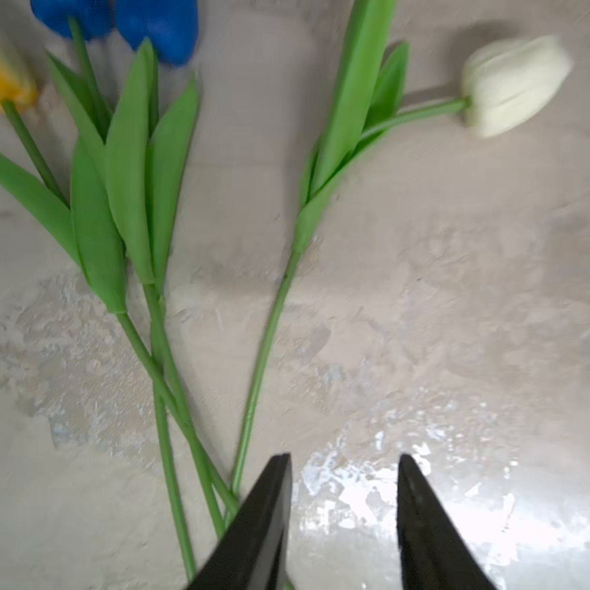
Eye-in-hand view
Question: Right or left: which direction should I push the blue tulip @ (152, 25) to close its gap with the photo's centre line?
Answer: right

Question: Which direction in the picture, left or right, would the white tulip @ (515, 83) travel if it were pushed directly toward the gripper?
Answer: left

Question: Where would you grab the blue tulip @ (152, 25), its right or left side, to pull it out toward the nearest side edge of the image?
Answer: left

